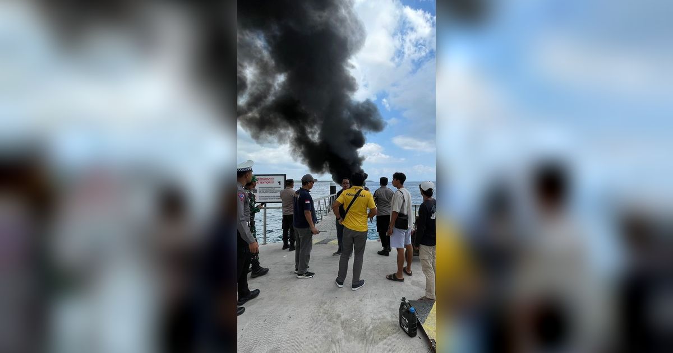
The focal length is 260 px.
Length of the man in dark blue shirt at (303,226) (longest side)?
about 165.1 cm
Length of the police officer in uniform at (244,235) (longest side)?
about 193.8 cm
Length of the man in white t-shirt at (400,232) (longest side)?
about 163.0 cm
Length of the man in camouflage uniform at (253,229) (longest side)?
about 165.9 cm
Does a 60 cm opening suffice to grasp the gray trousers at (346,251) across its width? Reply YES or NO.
YES
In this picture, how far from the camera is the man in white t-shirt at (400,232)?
about 393.9 cm
